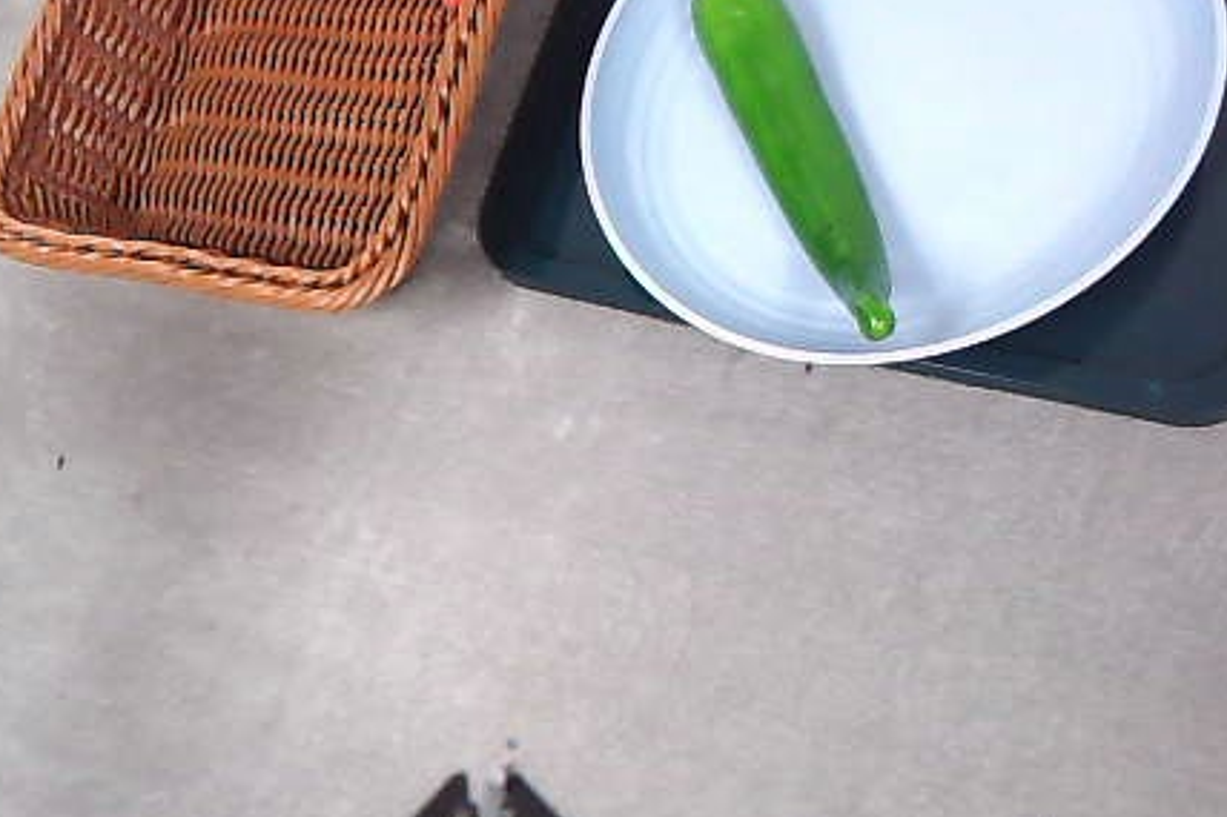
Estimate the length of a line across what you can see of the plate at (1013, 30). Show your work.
Physical size ≈ 19.5 cm
Edge pixels: (583, 118), (1216, 118)
Apparent size = 1216 − 583 = 633 px
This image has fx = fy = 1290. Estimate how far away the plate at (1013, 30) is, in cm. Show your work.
Distance from the camera = focal length × physical size / apparent size = 1290 × 19.5 / 633 = 39.7 cm
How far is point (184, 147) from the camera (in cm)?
54.0
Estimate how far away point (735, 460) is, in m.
0.437
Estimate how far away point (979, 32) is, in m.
0.432
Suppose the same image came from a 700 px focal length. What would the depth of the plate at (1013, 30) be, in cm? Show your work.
Distance from the camera = focal length × physical size / apparent size = 700 × 19.5 / 633 = 21.6 cm
